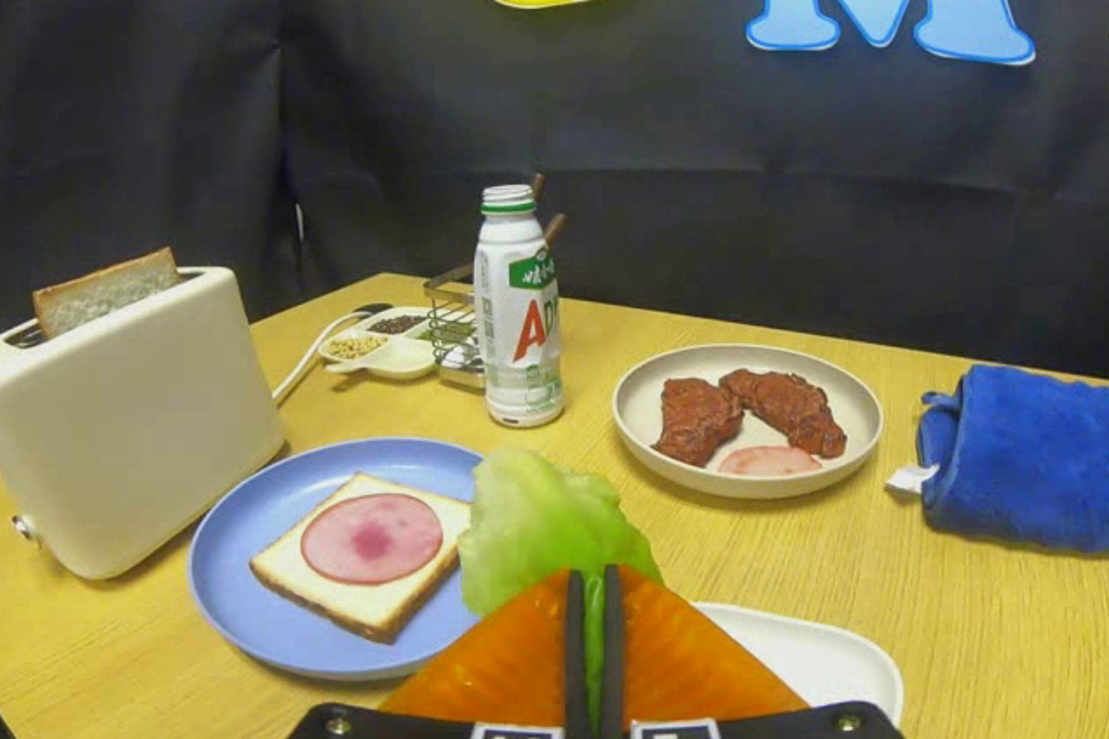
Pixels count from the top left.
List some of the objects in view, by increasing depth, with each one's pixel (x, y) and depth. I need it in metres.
1. white plate: [825, 664], 0.204 m
2. blue plate: [258, 621], 0.224 m
3. white bread slice: [379, 614], 0.226 m
4. pink ham slice: [382, 539], 0.273 m
5. pink ham slice: [750, 461], 0.380 m
6. white bottle: [515, 284], 0.405 m
7. white plate: [857, 408], 0.417 m
8. brown fried chicken piece: [700, 417], 0.417 m
9. brown fried chicken piece: [787, 403], 0.434 m

